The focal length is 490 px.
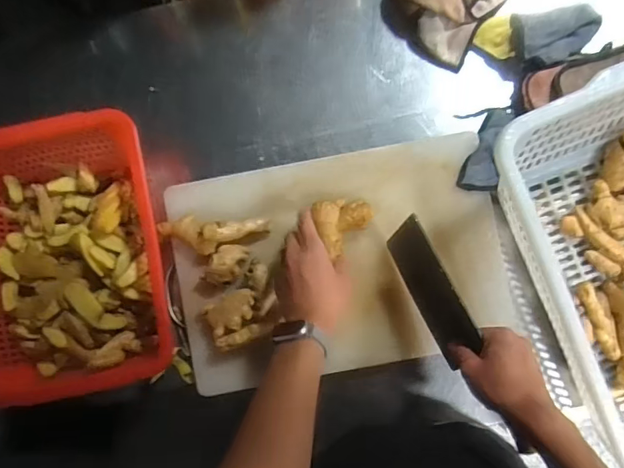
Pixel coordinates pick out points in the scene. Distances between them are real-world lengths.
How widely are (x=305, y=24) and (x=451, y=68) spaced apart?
0.737ft

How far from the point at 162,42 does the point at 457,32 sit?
43.5 centimetres

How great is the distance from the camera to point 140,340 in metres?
0.667

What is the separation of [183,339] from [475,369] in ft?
1.324

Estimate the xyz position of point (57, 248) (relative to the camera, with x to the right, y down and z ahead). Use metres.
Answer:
(-0.348, 0.023, 0.692)

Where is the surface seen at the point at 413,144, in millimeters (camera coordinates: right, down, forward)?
(142, -123, 692)

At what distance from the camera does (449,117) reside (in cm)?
72.2

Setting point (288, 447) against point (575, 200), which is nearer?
point (288, 447)

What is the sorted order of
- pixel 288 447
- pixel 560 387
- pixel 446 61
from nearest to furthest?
pixel 288 447 → pixel 560 387 → pixel 446 61

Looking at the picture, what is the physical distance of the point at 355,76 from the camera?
73.4 cm

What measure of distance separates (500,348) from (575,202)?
300 millimetres

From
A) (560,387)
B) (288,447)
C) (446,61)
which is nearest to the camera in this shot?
(288,447)

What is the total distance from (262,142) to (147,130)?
17.6 cm

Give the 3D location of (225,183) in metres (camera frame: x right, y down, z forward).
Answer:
(-0.119, -0.068, 0.700)

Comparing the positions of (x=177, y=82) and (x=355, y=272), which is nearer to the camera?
(x=355, y=272)

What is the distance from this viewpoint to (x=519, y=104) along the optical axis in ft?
2.285

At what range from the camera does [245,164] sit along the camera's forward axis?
2.378 ft

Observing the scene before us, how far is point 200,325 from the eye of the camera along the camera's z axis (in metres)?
0.685

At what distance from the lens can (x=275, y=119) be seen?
741 millimetres

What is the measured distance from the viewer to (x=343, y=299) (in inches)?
22.60

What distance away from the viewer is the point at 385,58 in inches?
28.87

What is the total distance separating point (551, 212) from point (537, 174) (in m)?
0.060
